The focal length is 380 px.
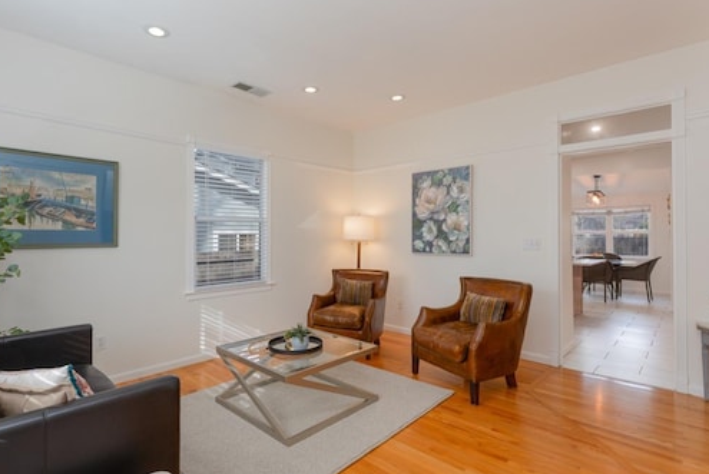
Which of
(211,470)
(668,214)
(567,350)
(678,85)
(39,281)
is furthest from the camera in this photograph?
(668,214)

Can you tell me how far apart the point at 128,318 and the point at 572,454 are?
3.42 metres

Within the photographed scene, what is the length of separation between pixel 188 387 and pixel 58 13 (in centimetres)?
293

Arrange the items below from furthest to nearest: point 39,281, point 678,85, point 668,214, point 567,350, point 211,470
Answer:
point 668,214
point 567,350
point 678,85
point 39,281
point 211,470

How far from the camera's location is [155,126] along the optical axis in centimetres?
338

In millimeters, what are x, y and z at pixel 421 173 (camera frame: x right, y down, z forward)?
(804, -777, 4742)

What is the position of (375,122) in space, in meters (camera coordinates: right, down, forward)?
(0.26, -1.50, 5.00)

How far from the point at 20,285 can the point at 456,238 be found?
4.05 metres

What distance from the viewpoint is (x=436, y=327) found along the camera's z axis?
347cm

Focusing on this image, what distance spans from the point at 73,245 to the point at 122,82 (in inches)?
57.5

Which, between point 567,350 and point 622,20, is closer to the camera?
point 622,20

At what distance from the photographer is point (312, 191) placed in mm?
4857

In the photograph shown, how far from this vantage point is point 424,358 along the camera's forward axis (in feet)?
11.2

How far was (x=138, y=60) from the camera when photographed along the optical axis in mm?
3096

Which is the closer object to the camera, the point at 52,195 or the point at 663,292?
the point at 52,195

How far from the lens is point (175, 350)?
11.6 feet

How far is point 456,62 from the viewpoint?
10.9 ft

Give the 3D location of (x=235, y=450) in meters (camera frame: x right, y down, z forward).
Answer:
(-0.72, 1.28, 2.26)

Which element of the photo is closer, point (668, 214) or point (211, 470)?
point (211, 470)

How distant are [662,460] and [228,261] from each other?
368 centimetres

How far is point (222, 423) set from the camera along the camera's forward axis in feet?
8.40

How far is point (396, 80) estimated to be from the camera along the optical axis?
3.67 m

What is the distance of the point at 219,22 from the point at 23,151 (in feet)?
5.74
